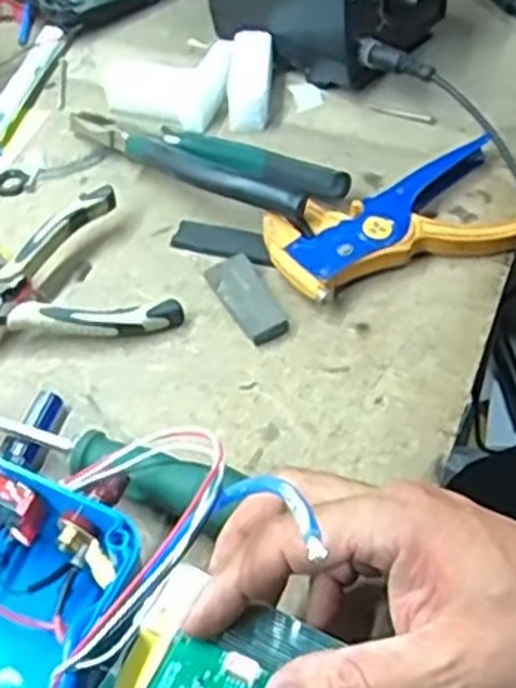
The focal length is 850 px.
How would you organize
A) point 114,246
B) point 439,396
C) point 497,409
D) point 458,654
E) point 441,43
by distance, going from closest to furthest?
point 458,654
point 439,396
point 114,246
point 441,43
point 497,409

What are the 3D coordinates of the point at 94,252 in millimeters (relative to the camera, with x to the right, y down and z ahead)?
(-102, -57, 535)

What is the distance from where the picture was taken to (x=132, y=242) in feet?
1.759

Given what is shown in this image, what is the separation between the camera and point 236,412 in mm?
454

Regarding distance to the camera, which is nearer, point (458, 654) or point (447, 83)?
point (458, 654)

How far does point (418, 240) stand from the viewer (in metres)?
0.501

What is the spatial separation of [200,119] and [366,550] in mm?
381

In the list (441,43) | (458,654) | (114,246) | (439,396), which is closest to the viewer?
(458,654)

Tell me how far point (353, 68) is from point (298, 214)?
152 mm

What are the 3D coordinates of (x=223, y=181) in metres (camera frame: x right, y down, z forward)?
(-0.021, -0.098, 0.515)

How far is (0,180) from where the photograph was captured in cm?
57.2

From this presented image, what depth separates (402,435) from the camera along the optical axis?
439 millimetres

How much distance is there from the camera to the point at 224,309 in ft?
1.630

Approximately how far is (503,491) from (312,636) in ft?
1.280

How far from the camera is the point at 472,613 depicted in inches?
11.01

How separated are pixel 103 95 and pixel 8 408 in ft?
0.882

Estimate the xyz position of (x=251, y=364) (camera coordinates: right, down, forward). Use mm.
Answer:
(-3, 11, 472)

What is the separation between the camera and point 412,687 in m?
0.279

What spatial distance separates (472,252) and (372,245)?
6.2cm

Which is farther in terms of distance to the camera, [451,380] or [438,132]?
[438,132]

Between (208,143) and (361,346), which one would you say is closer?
(361,346)

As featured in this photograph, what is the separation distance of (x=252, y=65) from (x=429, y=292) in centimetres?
22.2

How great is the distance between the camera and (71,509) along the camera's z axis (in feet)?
1.178
